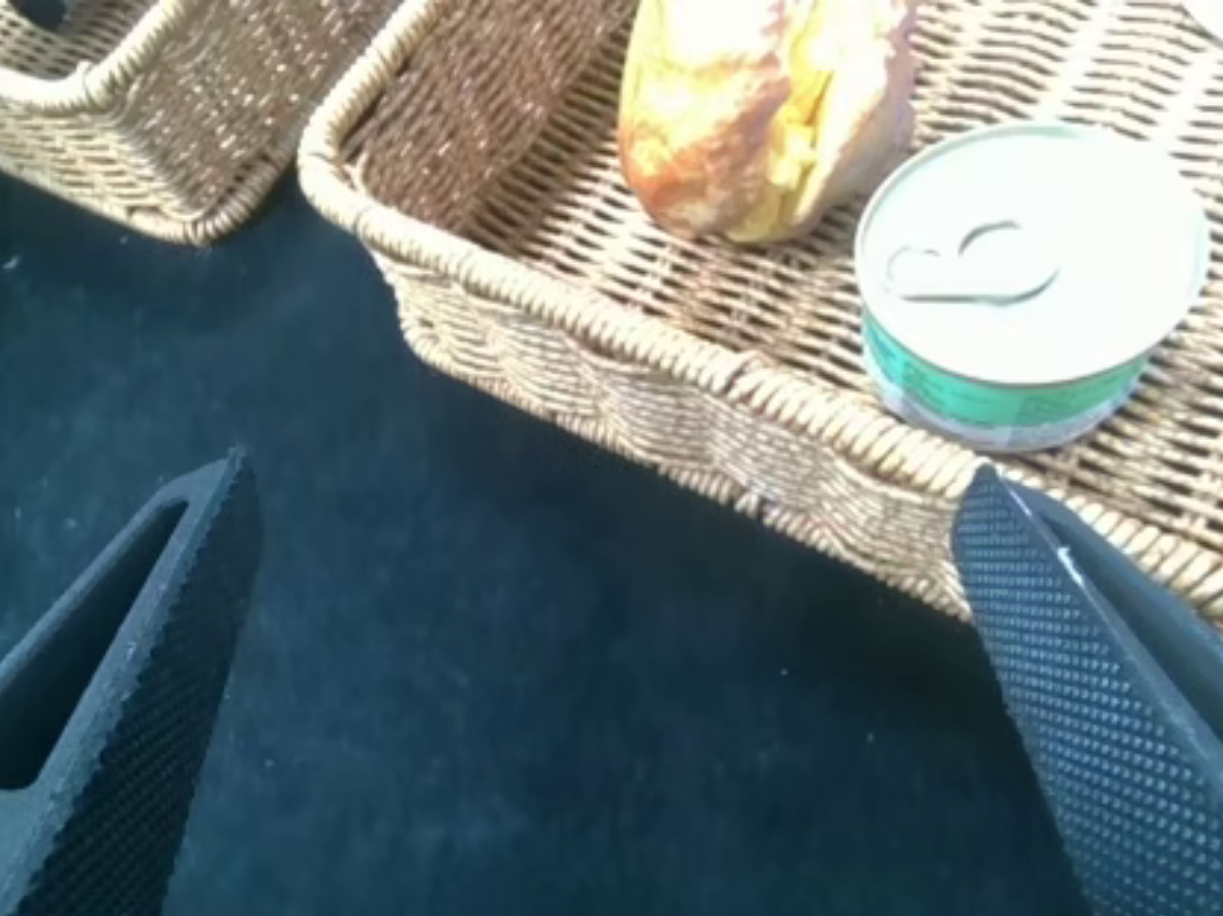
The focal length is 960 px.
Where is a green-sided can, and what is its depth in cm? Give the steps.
Location: (1035, 231)
Edge pixels: (1032, 125), (1032, 449)
Apparent size = 449 - 125 = 324 px
Physical size ≈ 7.0 cm
Distance = focal length · physical size / apparent size = 960 · 7.0 / 324 = 20.7 cm
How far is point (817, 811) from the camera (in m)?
0.209
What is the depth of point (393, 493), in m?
0.271
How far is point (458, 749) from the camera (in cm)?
23.6
